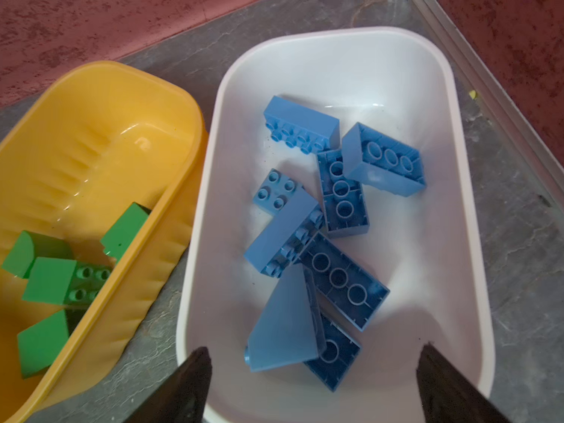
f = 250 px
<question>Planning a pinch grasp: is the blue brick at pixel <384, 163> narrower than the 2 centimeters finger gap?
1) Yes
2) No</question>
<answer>2)</answer>
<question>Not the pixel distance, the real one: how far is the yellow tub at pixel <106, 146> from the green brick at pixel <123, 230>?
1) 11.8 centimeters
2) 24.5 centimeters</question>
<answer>1)</answer>
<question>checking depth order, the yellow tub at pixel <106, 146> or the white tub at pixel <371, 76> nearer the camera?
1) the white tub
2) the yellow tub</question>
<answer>1)</answer>
